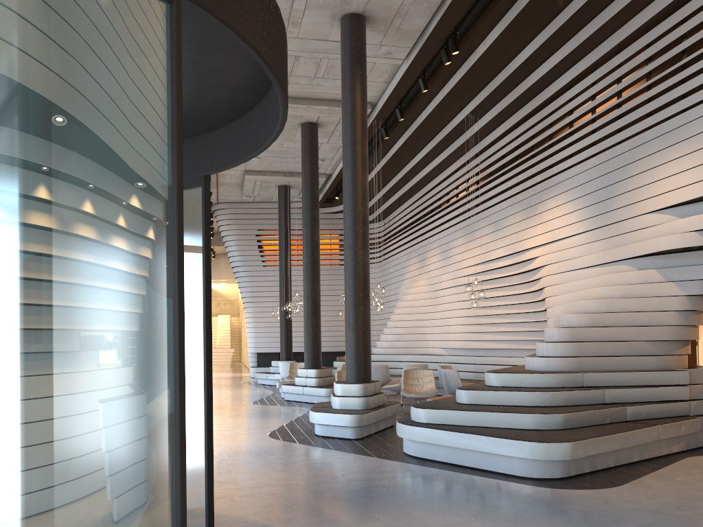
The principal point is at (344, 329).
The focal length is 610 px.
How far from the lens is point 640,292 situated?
7612 millimetres

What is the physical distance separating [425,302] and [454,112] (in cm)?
523

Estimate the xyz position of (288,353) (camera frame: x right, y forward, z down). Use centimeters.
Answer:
(-168, 1817, 74)

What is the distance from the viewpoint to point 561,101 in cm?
968

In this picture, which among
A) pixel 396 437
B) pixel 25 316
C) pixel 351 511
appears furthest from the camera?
pixel 396 437

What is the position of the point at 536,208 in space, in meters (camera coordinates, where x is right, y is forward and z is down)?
(3.29, 10.37, -2.07)

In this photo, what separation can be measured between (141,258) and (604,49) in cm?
861

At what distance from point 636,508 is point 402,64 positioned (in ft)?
28.1

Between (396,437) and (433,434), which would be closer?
(433,434)

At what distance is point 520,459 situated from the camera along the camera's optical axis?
5722 mm

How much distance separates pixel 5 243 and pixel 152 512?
852 mm

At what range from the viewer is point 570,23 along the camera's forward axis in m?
8.24

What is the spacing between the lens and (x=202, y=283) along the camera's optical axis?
4055 mm

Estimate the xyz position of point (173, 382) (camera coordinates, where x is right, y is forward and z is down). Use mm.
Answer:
(-525, 1855, 164)

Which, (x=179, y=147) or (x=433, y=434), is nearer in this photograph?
(x=179, y=147)

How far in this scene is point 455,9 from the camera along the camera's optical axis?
27.9 ft

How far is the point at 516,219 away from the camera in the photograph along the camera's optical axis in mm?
11067

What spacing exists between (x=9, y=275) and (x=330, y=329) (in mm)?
19756

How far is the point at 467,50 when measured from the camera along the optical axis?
9728mm

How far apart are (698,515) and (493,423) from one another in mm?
2216

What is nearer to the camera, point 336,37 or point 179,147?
point 179,147

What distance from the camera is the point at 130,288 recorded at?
1.74 metres

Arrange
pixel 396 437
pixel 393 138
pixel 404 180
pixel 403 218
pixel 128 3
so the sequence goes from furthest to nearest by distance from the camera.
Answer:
pixel 403 218
pixel 404 180
pixel 393 138
pixel 396 437
pixel 128 3
